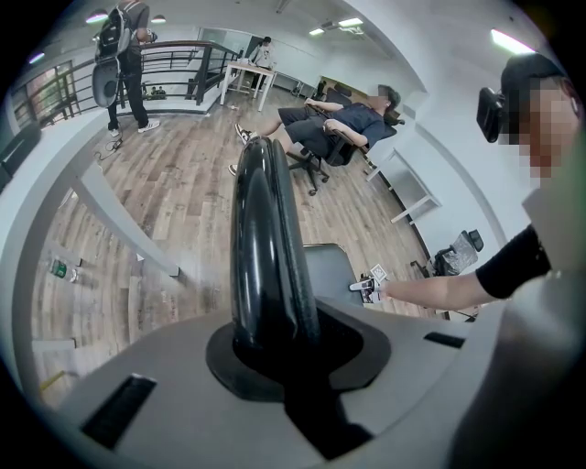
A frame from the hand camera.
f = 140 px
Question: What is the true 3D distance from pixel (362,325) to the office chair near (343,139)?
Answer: 1.154 m.

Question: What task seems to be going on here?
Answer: A person wearing a headset seems to be using a handheld device near a chair, perhaps to record or control a robot's movements.

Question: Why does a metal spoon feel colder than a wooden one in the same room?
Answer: Metal conducts heat away from your hand faster than wood does.

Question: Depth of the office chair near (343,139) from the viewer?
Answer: 0.890 m.

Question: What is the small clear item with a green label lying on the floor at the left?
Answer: It looks like a plastic bottle.

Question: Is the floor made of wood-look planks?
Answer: Yes, it is.

